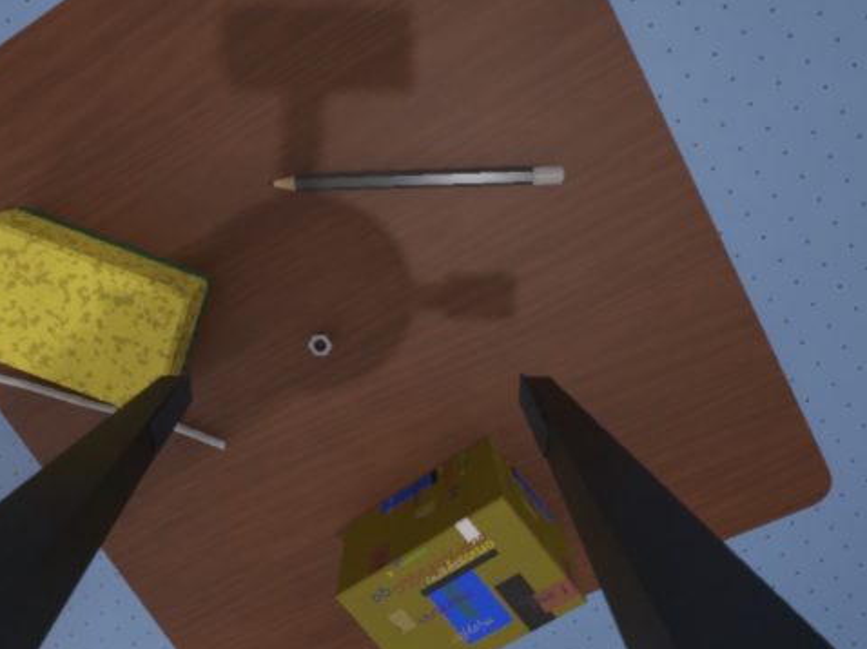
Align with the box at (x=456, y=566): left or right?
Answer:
right
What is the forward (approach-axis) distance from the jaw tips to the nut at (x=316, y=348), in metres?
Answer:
Approx. 0.097 m.
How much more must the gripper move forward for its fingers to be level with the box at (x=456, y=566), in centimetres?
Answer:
4.9 cm along the approach axis.
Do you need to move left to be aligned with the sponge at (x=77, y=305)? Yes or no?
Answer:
yes
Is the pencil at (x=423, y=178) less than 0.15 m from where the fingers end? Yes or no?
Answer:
yes
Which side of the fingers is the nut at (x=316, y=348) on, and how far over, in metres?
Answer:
It comes to 0.022 m left.
